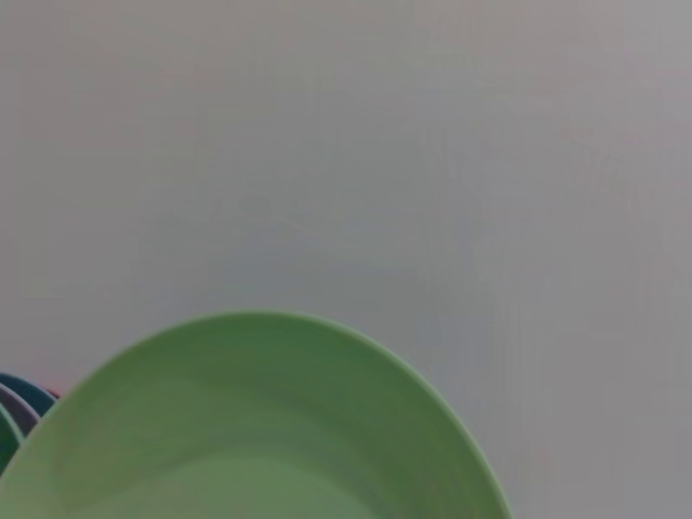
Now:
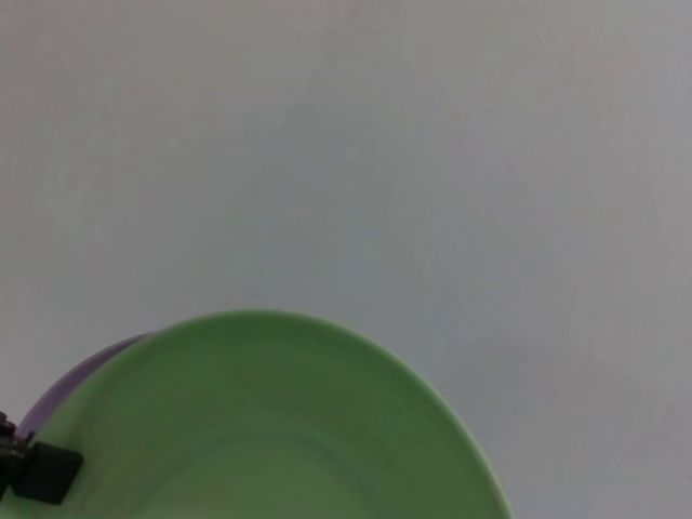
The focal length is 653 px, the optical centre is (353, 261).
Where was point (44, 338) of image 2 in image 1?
out of view
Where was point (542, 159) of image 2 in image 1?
[235, 41]
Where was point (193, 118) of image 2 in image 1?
out of view
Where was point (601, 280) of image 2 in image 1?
[321, 162]
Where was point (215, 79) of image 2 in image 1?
out of view
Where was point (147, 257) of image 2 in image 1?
out of view
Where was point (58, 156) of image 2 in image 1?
out of view
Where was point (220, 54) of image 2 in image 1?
out of view
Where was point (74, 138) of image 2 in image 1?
out of view
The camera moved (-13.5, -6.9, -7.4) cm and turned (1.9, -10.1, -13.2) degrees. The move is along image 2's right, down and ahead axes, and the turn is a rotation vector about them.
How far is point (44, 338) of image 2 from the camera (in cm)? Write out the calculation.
Match in image 1: out of view, so can't triangulate
Estimated depth ≈ 62.7 cm
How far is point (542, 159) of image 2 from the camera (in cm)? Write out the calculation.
Match in image 1: (235, 41)
Lens distortion: small
Without the rotation = (235, 41) rotated by (-1.9, 10.1, 13.2) degrees = (401, 59)
Shift in x = 401 - 542 = -141 px
Pixels from centre = 401 - 353 = 48 px
Depth = (focal length · move right - pixels from centre · move ahead) / shift = (653 · (-13.5) - 48 · (-7.4)) / (-141) = (-8815.5 - (-355.2)) / (-141) = -8460.3 / (-141) = 60.0 cm
